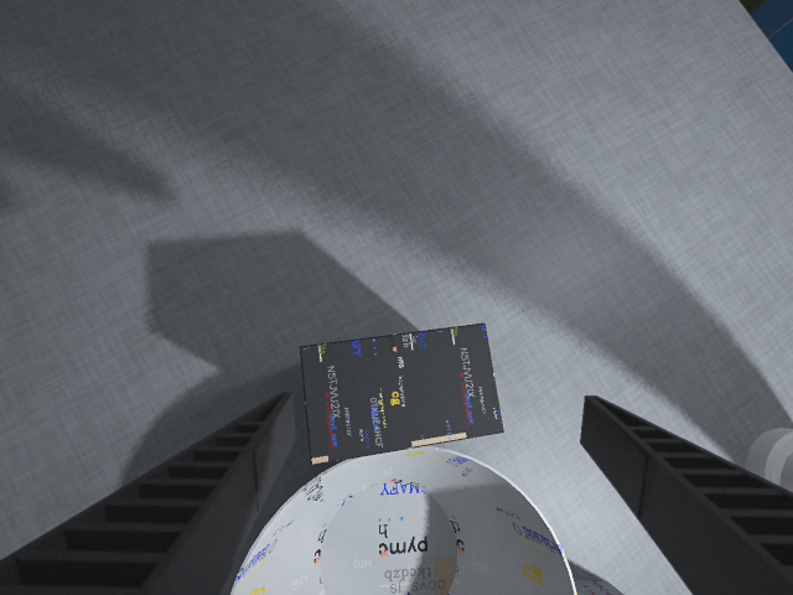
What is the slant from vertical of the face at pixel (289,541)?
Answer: 27°
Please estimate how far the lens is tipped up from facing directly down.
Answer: 13°
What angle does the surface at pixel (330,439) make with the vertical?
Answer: 90°
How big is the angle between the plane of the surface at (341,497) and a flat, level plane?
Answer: 56°
